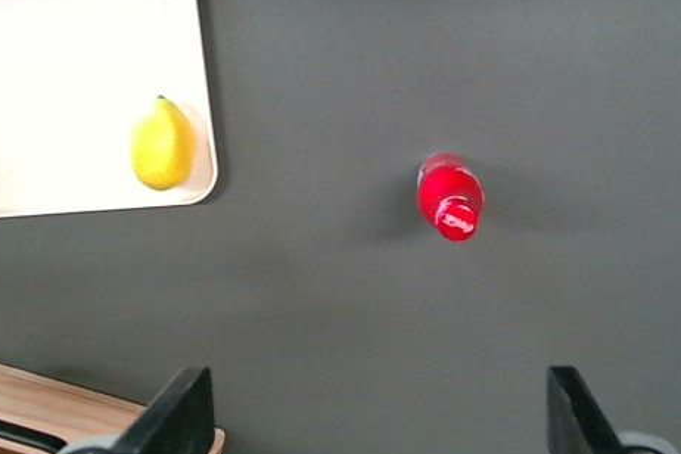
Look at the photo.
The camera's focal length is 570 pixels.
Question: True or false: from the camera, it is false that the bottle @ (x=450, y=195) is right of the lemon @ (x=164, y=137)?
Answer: False.

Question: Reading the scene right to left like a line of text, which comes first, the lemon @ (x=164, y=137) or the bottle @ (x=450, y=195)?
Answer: The bottle.

